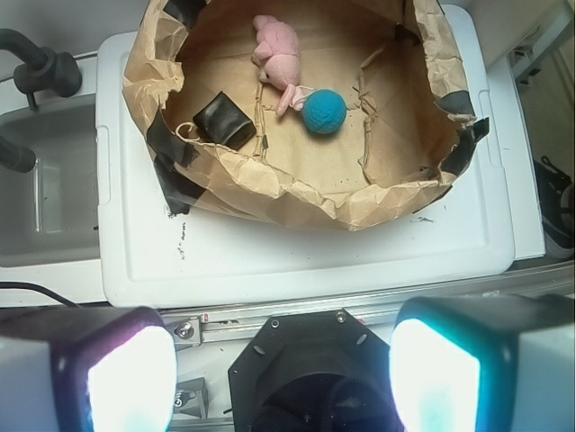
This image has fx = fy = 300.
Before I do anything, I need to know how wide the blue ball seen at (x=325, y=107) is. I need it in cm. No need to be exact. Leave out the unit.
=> 4
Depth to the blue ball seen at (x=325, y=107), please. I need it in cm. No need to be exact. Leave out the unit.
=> 27
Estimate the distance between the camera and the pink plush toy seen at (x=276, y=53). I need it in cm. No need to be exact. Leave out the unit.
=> 27
